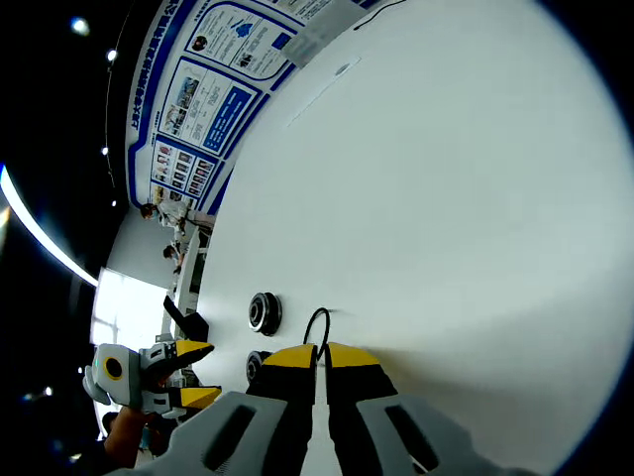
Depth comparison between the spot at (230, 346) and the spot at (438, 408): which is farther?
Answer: The spot at (230, 346) lies farther out.
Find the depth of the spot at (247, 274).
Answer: Maybe 12 inches.
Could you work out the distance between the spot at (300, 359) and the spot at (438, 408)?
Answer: Roughly 3 inches.
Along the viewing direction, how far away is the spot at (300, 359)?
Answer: The depth is 3 inches.
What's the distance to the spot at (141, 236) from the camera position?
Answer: The spot at (141, 236) sits about 120 inches away.
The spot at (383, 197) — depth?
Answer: 6 inches, roughly.
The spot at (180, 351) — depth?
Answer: Roughly 6 inches.
